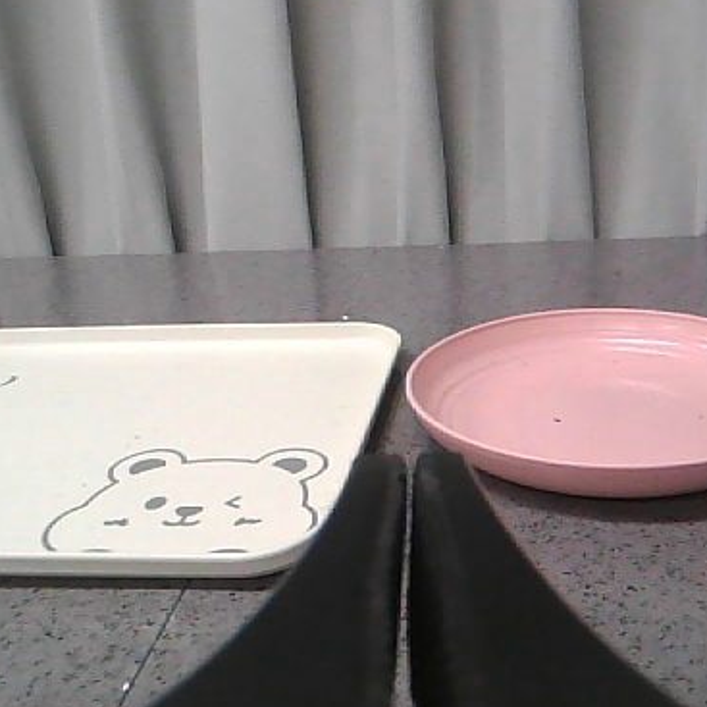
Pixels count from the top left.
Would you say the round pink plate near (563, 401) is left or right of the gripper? right
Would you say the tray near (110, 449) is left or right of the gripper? left
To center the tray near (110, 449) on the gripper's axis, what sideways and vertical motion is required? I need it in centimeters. left: 14.6 centimeters, down: 17.7 centimeters
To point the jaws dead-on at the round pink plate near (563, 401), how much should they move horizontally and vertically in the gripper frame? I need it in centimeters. right: 8.4 centimeters, down: 16.3 centimeters
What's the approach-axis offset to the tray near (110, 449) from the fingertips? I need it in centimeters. 31.8 centimeters
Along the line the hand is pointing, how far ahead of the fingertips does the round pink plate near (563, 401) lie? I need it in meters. 0.339 meters
